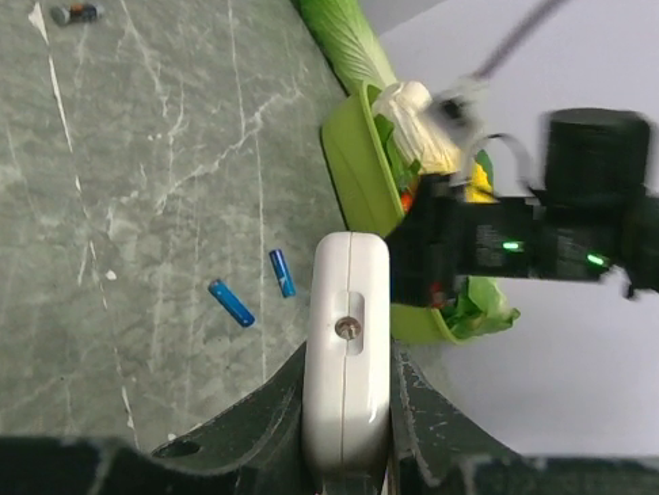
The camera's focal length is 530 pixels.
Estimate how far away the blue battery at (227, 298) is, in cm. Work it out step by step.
Physical span ≈ 4.4 cm
Opposite edges: (211, 282), (251, 324)
Span in pixels = √((251 − 211)² + (324 − 282)²) = 58 px
Depth = focal length × physical span / span in pixels = 530 × 4.4 / 58 = 40.2 cm
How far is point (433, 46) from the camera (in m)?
0.90
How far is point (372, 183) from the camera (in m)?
0.62
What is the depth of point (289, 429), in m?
0.09
